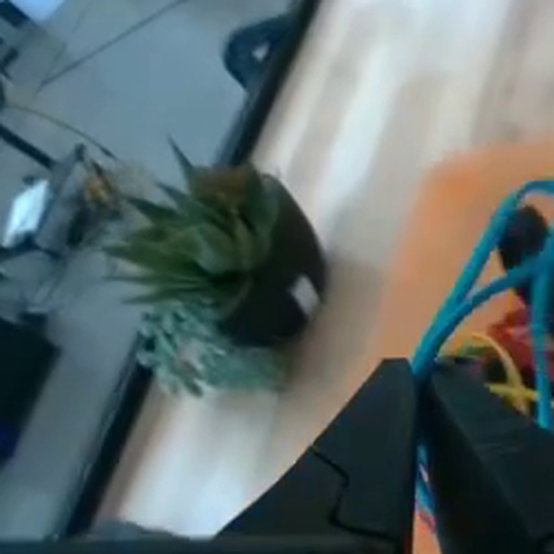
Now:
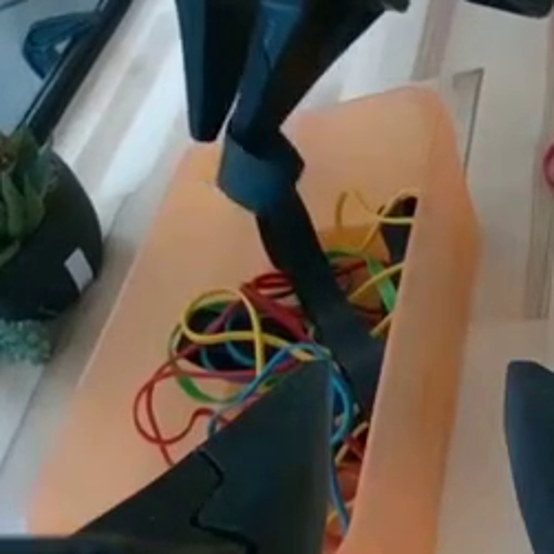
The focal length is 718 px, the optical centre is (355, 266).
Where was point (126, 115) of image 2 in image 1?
[332, 122]
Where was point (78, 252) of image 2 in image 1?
[303, 279]
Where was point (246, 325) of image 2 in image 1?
[502, 377]
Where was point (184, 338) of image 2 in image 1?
hidden
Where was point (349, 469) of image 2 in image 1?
out of view
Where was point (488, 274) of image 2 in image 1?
out of view
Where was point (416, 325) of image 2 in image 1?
out of view
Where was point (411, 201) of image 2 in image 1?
out of view
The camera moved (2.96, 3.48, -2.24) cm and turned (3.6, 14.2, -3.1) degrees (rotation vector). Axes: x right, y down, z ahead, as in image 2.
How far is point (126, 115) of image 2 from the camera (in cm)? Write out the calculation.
Same point in image 1: (332, 122)
Lens distortion: small
Corrected for the turn = (332, 122) rotated by (-3.6, -14.2, 3.1) degrees = (157, 158)
Disparity in y = 158 - 115 = 43 px
Pixels from centre = 158 - 266 = -108 px
Depth = (focal length * move down - pixels from centre * move ahead) / disparity = (718 * 3.48 - (-108) * (-2.24)) / 43 = (2498.64 - 241.92) / 43 = 2256.72 / 43 = 52.5 cm
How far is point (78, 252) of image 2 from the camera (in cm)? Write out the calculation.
Same point in image 1: (303, 279)
Lens distortion: small
Corrected for the turn = (303, 279) rotated by (-3.6, -14.2, 3.1) degrees = (115, 318)
Disparity in y = 318 - 252 = 66 px
Pixels from centre = 318 - 266 = 52 px
Depth = (focal length * move down - pixels from centre * move ahead) / disparity = (718 * 3.48 - 52 * (-2.24)) / 66 = (2498.64 - (-116.48)) / 66 = 2615.12 / 66 = 39.6 cm
